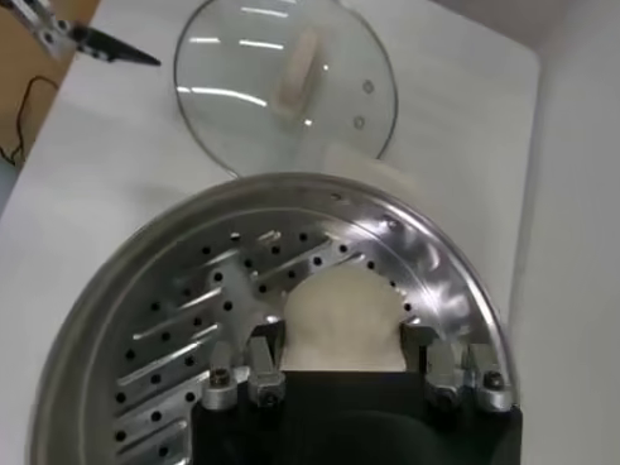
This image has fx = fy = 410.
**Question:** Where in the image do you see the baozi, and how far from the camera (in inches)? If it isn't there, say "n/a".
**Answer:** 341,325, 8.9 inches

